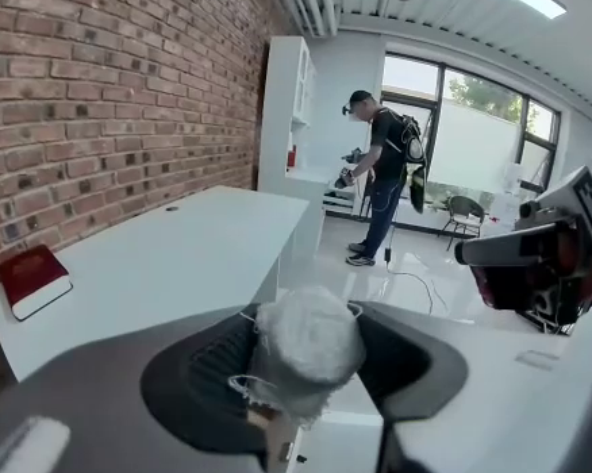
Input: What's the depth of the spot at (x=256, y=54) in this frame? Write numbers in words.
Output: One hundred sixteen centimetres
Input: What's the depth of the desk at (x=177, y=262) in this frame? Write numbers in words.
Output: Fifty-one centimetres
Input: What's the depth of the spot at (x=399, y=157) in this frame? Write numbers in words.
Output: One hundred forty-two centimetres
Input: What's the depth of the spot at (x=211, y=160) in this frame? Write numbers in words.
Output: One hundred ten centimetres
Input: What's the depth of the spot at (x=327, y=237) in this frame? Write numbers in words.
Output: Two hundred forty-two centimetres
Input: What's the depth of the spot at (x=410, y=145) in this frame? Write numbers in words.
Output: One hundred thirty-six centimetres
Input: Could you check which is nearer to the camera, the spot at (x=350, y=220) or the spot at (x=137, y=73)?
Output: The spot at (x=137, y=73)
